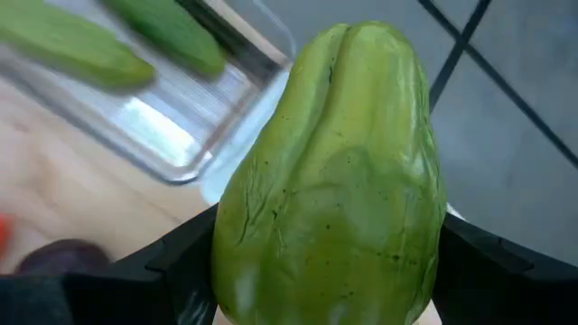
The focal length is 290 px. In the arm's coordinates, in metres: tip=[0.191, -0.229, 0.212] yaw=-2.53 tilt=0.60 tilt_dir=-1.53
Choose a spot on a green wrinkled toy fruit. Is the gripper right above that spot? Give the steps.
Green wrinkled toy fruit: pixel (330, 181)
Spot straight below the gripper: (320, 214)
Gap right in the picture: about -0.016 m (as if seen from straight overhead; perspective puts the point's pixel right of the landing spot)
Gap up in the picture: about 0.010 m
Picture right, in the arm's axes = (cos(yaw), sin(yaw)) = (cos(-2.53), sin(-2.53)) = (-0.819, -0.574)
Picture up, in the arm's axes = (-sin(yaw), cos(yaw)) = (0.574, -0.819)
Move = gap right * picture right + gap up * picture up = -0.016 * (-0.819, -0.574) + 0.010 * (0.574, -0.819) = (0.019, 0.001) m
Target = tip + move = (0.191, -0.229) + (0.019, 0.001) = (0.210, -0.228) m
Length of the move = sqrt(0.019^2 + 0.001^2) = 0.019 m
Lined up (within 0.02 m)? 0.019 < 0.02, so yes
